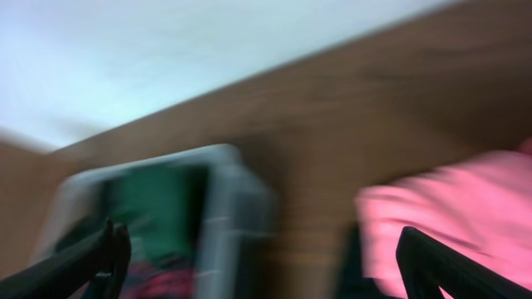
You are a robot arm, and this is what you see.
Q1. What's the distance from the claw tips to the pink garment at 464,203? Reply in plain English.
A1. The pink garment at 464,203 is 9.6in away.

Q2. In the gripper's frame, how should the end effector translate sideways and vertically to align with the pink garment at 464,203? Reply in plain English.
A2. Move 7.3in right and 3.1in down.

